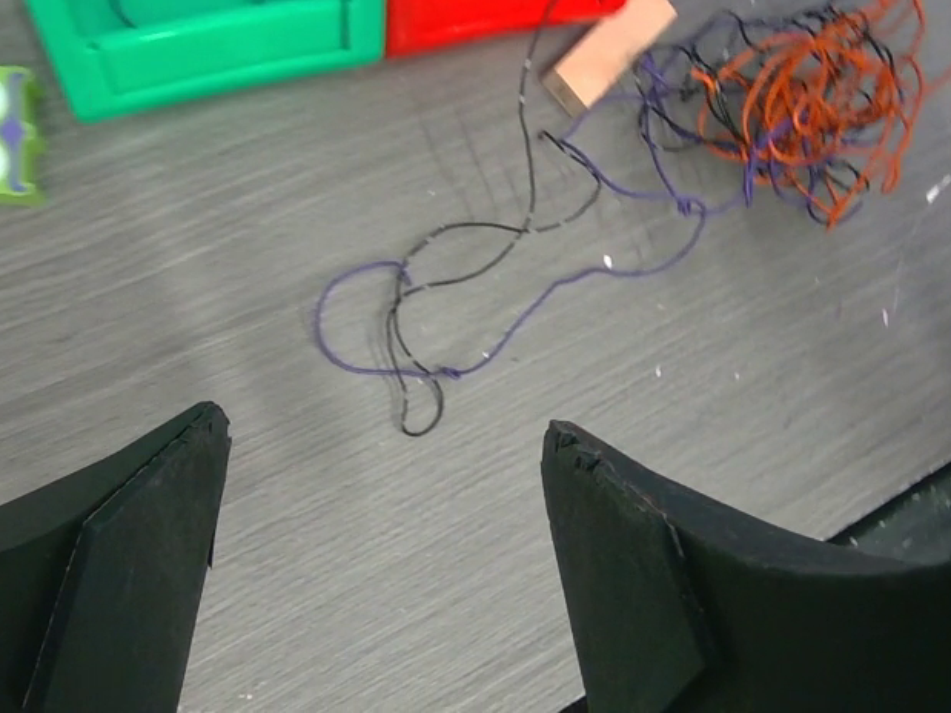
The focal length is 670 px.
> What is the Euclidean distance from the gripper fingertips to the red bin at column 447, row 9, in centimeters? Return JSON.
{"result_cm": 19.2}
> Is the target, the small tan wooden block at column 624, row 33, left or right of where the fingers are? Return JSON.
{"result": "right"}
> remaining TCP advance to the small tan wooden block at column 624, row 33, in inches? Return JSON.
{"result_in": 9.3}
